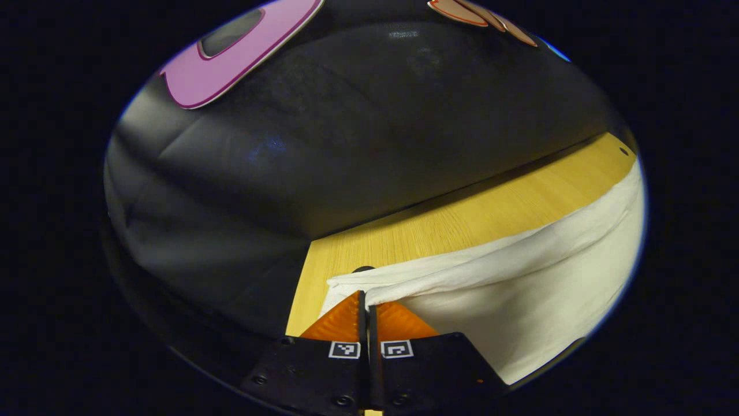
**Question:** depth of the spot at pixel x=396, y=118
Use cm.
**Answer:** 14.6cm

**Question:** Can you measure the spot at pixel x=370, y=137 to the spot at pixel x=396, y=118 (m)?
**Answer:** 0.032m

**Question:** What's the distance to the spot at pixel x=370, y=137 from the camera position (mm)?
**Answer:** 160mm

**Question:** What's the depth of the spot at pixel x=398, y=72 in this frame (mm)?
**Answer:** 114mm

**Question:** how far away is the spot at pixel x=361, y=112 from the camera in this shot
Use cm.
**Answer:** 14.2cm

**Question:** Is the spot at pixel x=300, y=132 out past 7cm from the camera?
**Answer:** Yes

